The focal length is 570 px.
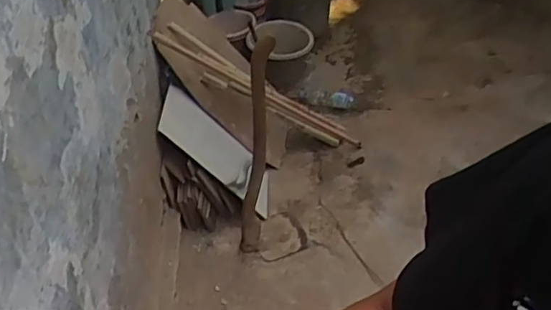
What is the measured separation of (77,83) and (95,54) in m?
0.140

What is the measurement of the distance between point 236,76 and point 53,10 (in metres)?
1.207

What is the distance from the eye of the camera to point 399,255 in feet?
6.591

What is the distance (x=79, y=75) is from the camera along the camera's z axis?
110.0cm

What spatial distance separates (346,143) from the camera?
2440mm

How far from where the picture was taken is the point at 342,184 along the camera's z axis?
2.247 m

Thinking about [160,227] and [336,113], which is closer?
[160,227]

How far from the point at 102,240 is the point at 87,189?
0.126 meters

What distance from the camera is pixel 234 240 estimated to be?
2.031 metres

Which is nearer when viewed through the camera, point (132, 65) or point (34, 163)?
point (34, 163)

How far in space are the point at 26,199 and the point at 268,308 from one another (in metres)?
1.122

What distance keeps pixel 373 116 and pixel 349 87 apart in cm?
29.4

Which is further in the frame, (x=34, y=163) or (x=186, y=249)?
(x=186, y=249)

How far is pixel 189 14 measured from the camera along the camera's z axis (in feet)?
7.693

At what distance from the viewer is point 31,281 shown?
79.8cm

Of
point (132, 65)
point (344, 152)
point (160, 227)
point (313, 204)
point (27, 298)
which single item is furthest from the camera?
point (344, 152)

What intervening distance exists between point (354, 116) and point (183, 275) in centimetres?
118.1

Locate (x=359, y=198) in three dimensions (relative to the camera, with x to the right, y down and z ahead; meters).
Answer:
(0.329, 0.169, 2.207)

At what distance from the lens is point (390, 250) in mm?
2024

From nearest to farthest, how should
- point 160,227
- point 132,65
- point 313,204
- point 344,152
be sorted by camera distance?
point 132,65
point 160,227
point 313,204
point 344,152

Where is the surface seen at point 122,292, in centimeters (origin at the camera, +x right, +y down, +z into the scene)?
(-34.1, 30.6, 126.5)

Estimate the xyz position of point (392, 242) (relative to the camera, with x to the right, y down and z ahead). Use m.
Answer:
(0.421, 0.317, 2.042)

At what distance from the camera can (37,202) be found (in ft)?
2.755
